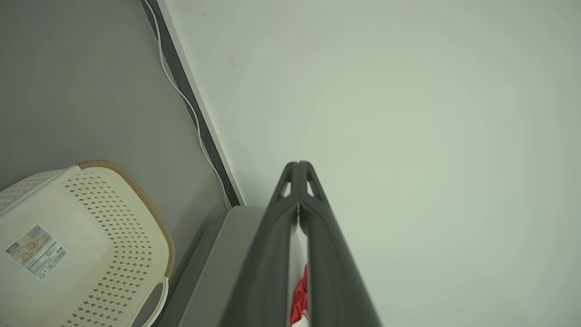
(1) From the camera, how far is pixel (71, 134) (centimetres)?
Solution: 40.3 centimetres
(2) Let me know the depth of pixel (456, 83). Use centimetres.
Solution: 52.2 centimetres
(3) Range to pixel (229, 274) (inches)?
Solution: 22.6 inches
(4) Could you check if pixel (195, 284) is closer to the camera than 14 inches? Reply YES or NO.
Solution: NO
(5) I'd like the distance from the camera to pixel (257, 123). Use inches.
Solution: 28.2 inches
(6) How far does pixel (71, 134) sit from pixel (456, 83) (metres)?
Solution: 0.832 metres
